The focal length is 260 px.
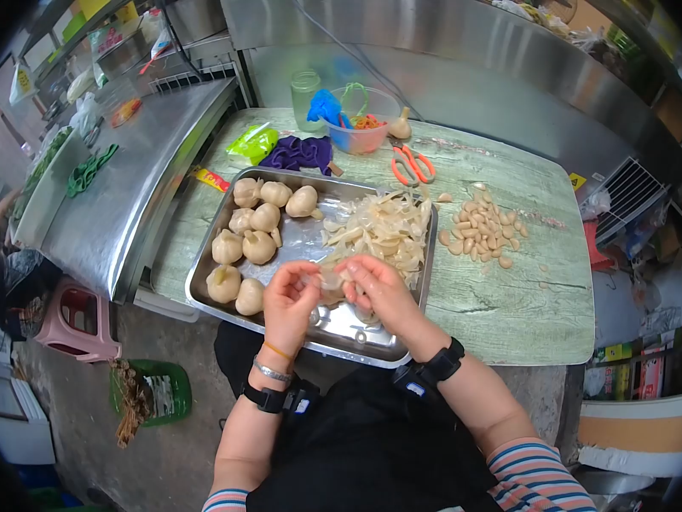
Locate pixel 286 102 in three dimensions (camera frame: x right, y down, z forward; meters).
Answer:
(-0.154, -0.425, 0.628)

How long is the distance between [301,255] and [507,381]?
3.122ft

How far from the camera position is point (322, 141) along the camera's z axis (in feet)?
1.72

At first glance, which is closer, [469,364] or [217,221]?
[469,364]

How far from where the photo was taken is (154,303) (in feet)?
2.45

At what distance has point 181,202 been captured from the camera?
1.692 feet

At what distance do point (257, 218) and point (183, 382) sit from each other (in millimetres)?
818

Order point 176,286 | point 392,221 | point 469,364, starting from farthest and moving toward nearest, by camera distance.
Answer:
point 176,286, point 392,221, point 469,364

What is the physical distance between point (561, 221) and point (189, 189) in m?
0.89

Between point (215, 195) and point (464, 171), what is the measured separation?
0.55 m

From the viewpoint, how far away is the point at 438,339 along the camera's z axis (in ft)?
0.99

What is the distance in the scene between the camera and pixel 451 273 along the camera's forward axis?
1.421 ft

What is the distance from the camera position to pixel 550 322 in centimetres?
38.5

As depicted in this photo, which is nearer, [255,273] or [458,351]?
[458,351]

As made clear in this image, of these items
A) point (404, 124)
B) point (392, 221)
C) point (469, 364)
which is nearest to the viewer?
point (469, 364)

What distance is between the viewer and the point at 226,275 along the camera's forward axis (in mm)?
388

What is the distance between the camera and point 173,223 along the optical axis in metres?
0.50

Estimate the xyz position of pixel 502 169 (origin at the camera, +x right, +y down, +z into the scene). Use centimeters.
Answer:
(38.6, -20.7, 51.8)

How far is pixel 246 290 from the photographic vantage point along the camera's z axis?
1.284ft

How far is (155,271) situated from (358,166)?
1.599 ft

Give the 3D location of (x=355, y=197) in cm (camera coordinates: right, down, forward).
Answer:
(2.6, -10.9, 47.9)

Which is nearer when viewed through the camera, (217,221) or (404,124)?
(217,221)

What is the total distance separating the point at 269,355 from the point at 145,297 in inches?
30.15
